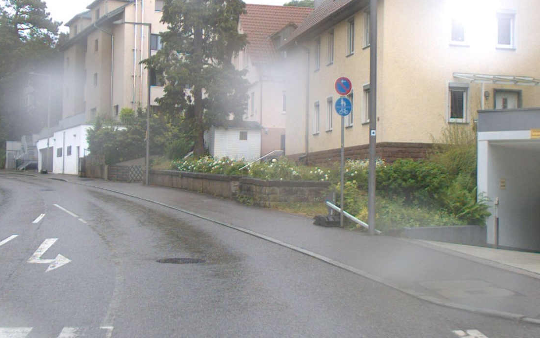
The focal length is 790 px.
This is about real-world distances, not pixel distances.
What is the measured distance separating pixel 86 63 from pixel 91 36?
5556mm

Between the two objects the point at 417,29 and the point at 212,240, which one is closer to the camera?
the point at 212,240

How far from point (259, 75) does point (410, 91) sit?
1968 centimetres

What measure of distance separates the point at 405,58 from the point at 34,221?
16.0m

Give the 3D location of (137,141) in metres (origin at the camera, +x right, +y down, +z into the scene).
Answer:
(-8.46, -1.67, 49.94)

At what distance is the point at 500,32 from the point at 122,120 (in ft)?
118

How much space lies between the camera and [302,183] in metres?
24.4

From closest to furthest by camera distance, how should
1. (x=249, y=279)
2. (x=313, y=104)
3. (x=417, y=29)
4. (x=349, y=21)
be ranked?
1. (x=249, y=279)
2. (x=417, y=29)
3. (x=349, y=21)
4. (x=313, y=104)

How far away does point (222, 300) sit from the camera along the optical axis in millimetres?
8880

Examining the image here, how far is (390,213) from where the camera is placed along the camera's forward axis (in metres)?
17.6

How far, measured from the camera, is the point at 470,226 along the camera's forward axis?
18.1m

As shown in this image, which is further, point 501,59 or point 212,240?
point 501,59

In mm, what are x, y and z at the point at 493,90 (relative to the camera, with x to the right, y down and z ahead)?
(8709, -2926, 31081)

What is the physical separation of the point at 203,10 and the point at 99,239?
983 inches

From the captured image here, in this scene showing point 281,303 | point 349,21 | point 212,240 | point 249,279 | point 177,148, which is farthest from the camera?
point 177,148

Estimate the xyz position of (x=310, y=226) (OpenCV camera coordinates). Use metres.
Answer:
(0.92, 1.26, 18.24)

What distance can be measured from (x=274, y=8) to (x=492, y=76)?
81.7 feet

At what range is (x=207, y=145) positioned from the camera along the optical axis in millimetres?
41833

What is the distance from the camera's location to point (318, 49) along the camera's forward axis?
38.1 m

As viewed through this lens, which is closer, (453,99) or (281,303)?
(281,303)

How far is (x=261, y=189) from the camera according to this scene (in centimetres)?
2511

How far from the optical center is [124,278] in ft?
34.5

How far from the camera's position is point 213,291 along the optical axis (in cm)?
951
